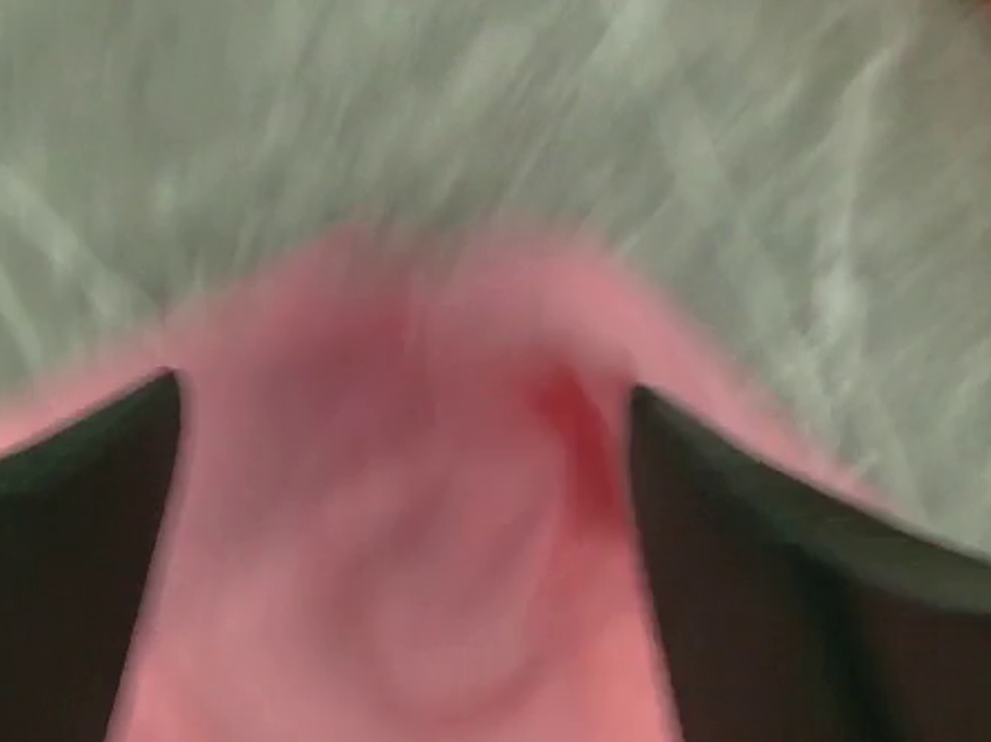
How much do the fingers need to go left or right to get in line with the pink cloth at (x=392, y=636)? I need it in centimeters.
Answer: left 0.6 cm
